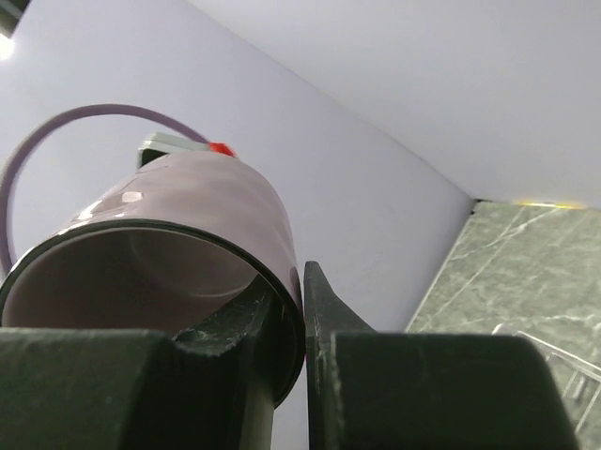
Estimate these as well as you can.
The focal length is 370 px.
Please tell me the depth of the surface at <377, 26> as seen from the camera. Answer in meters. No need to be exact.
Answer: 0.43
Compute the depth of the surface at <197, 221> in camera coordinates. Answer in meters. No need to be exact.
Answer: 0.10
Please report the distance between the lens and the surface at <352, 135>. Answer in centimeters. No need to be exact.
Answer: 73
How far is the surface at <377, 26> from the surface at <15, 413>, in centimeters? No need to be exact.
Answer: 49
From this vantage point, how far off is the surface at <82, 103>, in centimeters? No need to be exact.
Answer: 63
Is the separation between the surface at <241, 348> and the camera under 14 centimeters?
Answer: yes
